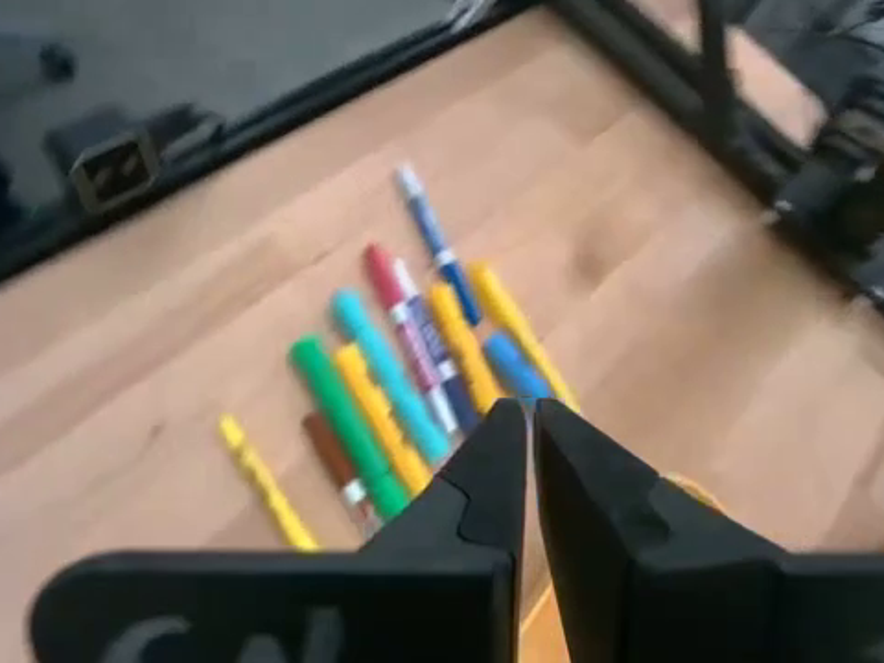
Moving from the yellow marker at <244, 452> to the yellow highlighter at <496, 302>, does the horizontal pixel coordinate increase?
yes
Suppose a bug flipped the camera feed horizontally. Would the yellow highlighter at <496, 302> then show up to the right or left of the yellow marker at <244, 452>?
left
